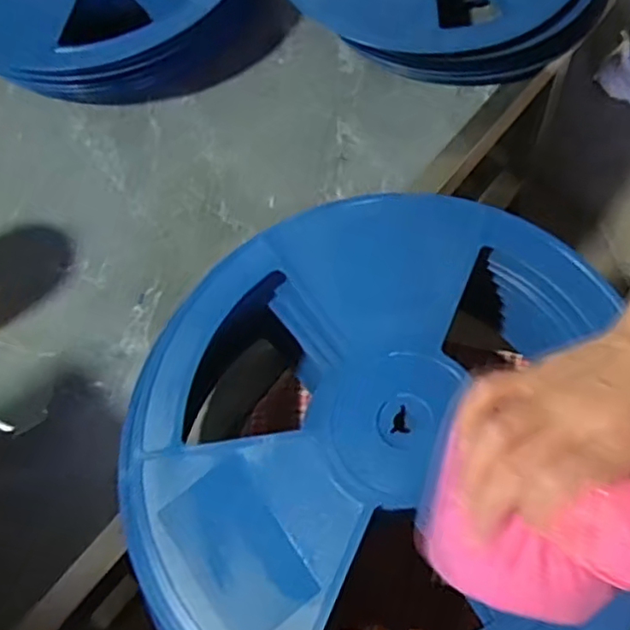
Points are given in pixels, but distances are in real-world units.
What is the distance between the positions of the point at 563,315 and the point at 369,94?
1.178 feet

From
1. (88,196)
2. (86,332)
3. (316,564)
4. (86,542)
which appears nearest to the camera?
(316,564)

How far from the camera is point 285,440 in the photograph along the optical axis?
397 millimetres

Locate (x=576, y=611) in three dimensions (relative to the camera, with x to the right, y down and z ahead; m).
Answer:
(0.131, 0.149, 0.321)

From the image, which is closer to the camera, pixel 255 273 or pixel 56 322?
pixel 255 273

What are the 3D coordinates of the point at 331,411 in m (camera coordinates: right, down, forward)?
(0.011, 0.059, 0.403)

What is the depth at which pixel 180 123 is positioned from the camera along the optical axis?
0.684 metres

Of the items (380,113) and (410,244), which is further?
(380,113)

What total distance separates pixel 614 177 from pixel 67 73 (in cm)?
88.0

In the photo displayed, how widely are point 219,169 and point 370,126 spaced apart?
0.513 ft

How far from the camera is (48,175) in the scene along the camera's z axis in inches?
26.56

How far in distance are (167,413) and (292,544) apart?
113 millimetres

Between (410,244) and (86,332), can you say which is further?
(86,332)

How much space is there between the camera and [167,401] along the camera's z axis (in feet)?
1.389

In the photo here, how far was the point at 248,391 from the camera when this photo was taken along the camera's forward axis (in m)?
0.571

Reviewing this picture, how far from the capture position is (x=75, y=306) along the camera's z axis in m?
0.612

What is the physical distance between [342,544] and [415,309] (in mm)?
152

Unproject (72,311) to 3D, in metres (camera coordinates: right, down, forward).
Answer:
(-0.213, -0.003, 0.610)

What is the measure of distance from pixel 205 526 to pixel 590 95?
1.191 metres

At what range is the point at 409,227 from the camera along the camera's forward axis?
0.444 metres

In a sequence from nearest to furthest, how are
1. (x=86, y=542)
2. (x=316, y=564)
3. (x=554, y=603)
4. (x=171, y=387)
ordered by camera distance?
(x=554, y=603) < (x=316, y=564) < (x=171, y=387) < (x=86, y=542)

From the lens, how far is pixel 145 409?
1.396 ft

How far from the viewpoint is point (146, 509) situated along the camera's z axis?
0.399m
